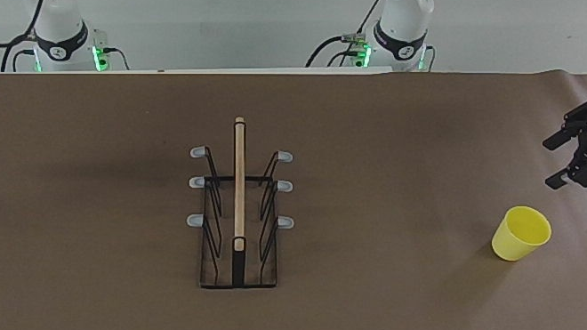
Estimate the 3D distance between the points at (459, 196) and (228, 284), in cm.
48.3
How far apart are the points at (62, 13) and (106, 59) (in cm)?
20.1
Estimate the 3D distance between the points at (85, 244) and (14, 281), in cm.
13.3
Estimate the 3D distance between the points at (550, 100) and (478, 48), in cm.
92.0
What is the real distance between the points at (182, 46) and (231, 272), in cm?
125.1
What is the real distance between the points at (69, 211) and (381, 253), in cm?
58.1
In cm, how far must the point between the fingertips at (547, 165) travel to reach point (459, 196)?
20.1
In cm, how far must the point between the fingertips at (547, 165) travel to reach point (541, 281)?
22.1
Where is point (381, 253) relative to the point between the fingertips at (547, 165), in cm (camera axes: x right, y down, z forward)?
-23.4, 15.6, 11.4
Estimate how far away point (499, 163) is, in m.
1.105
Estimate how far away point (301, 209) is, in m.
1.037
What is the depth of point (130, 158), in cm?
110.0
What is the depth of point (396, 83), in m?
1.230
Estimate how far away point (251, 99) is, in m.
1.199
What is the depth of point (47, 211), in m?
1.023
